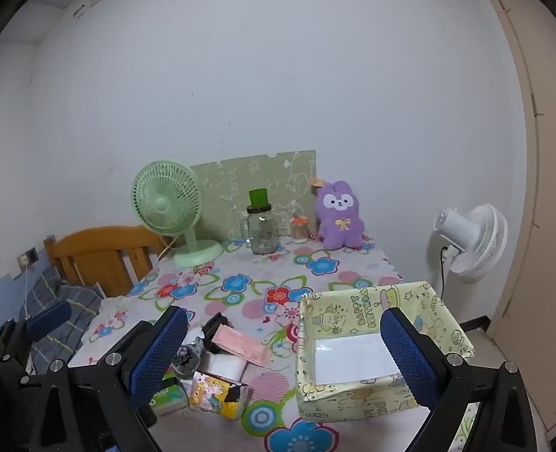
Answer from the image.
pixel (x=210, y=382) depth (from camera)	243 mm
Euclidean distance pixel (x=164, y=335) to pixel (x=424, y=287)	340 mm
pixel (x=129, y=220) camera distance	833 mm
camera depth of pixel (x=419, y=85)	614 mm
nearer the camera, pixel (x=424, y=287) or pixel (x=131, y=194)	pixel (x=424, y=287)
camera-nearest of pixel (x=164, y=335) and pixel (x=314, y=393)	pixel (x=164, y=335)
